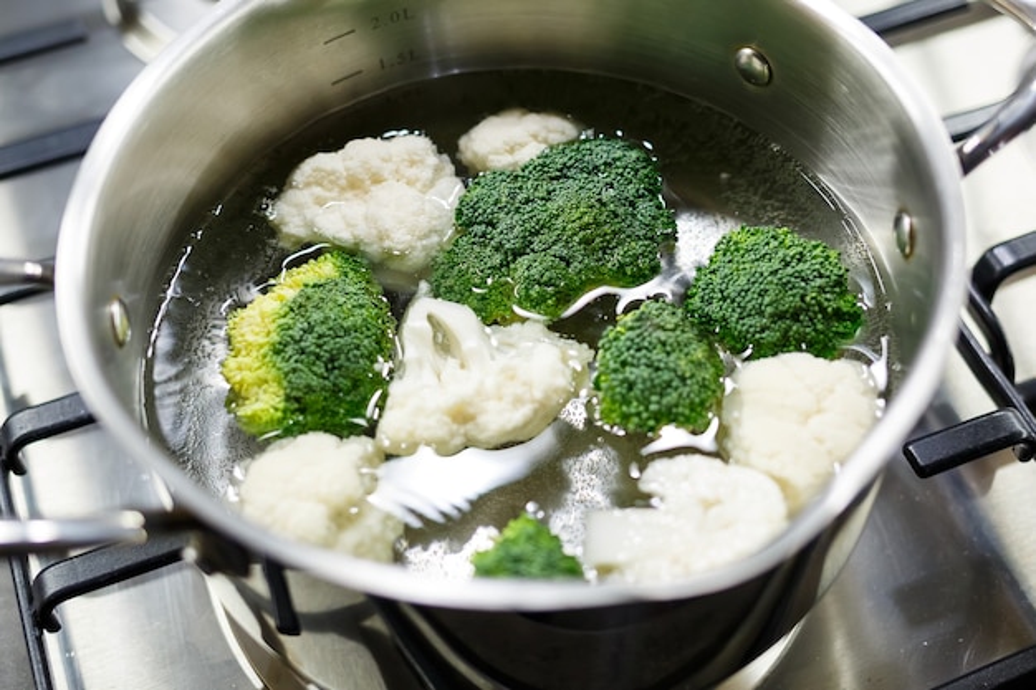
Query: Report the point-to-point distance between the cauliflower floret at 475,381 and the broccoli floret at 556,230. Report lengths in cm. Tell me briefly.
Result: Close to 4.8 cm.
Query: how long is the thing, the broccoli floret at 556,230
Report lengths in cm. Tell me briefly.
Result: Best guess, 6.0 cm.
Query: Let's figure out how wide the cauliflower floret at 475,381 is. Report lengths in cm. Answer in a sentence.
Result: It's about 4.5 cm across.
